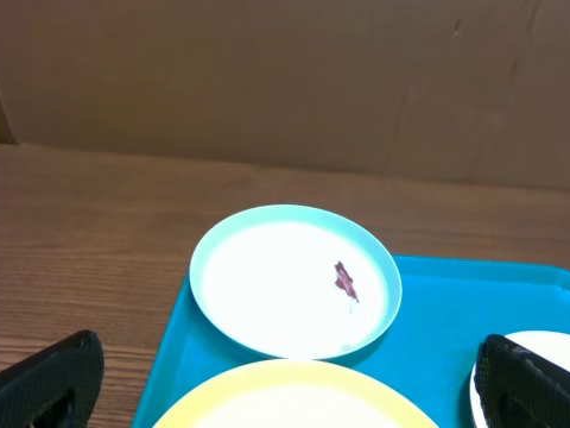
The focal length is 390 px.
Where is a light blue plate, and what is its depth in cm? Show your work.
Location: (293, 279)
Opposite edges: (190, 281), (400, 281)
Size in pixels = 400 - 190 = 210 px
True size: about 18.4 cm
Depth = focal length * true size / size in pixels = 390 * 18.4 / 210 = 34.2 cm
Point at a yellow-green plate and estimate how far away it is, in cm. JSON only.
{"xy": [293, 398], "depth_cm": 25.5}
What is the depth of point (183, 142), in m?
0.619
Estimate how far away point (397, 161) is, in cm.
61.6
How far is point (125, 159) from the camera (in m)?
0.588
